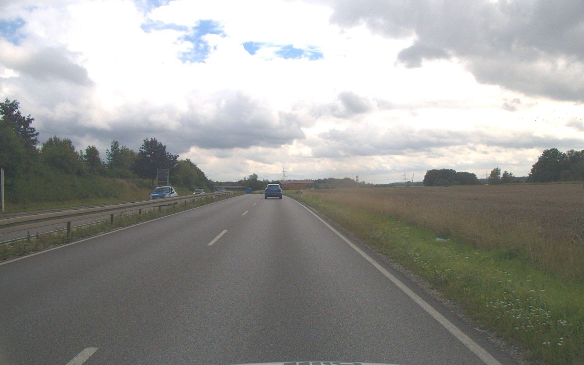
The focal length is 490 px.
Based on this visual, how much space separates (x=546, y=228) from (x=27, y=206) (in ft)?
152

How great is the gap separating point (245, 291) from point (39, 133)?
188ft

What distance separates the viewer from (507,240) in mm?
12598

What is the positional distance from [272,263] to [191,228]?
814cm

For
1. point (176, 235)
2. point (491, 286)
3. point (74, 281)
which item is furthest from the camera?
point (176, 235)

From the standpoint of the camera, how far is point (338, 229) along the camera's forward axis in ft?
53.9

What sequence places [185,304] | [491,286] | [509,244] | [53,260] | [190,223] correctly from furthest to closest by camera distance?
[190,223], [509,244], [53,260], [491,286], [185,304]

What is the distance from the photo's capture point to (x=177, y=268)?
8.87m

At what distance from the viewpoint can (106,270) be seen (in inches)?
346

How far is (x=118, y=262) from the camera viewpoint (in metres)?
9.80

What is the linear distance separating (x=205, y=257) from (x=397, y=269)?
3.96 meters

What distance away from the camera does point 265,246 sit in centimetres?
1208

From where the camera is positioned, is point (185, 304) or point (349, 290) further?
point (349, 290)

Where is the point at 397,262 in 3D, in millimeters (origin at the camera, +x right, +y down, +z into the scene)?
(1996, 1565, 9750)

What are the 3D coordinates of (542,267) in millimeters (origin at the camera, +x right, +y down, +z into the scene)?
(5087, 1732, 10172)

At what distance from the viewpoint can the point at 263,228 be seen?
1667 centimetres

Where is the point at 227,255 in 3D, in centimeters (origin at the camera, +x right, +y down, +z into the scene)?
(-150, 155, 1061)

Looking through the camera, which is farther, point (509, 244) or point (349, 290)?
point (509, 244)

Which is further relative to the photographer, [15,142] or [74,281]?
[15,142]

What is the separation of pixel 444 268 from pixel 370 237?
517 centimetres

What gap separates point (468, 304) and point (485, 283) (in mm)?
879

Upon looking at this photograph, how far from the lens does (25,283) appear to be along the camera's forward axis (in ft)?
25.2

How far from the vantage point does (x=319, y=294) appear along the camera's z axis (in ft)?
22.7
